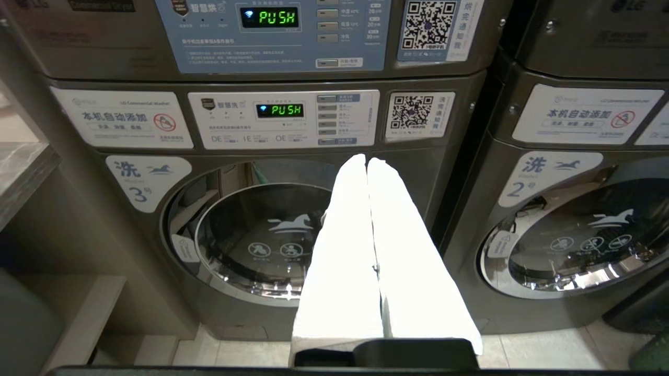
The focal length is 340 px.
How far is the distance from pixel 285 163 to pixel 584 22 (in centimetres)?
47.9

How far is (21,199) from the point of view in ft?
1.767

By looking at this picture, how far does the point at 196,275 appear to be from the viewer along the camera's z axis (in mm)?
874

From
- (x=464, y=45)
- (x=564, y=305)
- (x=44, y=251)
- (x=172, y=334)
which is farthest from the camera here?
(x=172, y=334)

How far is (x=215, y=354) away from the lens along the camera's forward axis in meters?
1.189

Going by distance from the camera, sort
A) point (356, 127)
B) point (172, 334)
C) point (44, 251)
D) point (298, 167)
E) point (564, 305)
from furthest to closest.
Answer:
point (172, 334) > point (564, 305) > point (44, 251) > point (298, 167) > point (356, 127)

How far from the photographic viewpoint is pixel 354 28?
1.435 feet

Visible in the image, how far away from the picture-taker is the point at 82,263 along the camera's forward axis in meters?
0.847

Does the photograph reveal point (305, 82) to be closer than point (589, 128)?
Yes

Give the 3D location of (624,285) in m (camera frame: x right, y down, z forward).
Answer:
(0.864, 0.284, 1.016)

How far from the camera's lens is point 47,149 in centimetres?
58.4

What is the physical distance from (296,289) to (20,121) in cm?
68.4

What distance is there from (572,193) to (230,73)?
689mm

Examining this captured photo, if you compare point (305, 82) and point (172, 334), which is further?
point (172, 334)

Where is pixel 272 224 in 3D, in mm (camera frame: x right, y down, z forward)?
(-137, 74, 758)

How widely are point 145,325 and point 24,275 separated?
375 mm

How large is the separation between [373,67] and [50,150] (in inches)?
22.18

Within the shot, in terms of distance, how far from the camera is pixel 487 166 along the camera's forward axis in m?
0.667

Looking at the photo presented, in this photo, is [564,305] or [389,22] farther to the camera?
[564,305]

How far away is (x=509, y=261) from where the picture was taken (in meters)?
0.889

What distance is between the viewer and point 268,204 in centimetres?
71.2

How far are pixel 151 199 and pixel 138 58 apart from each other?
0.298 meters

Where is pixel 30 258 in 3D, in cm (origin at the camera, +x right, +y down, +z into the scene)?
(-74.3, 16.4, 83.2)
